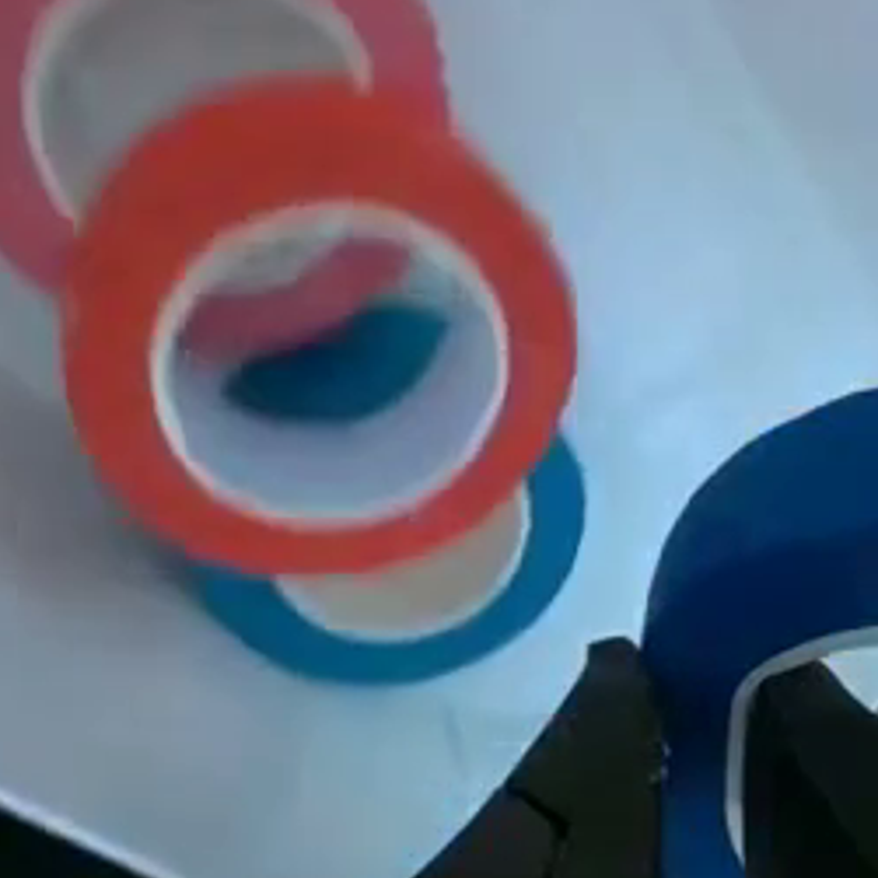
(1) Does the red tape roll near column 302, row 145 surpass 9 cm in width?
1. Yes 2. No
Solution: 2
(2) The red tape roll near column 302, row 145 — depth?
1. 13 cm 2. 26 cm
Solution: 1
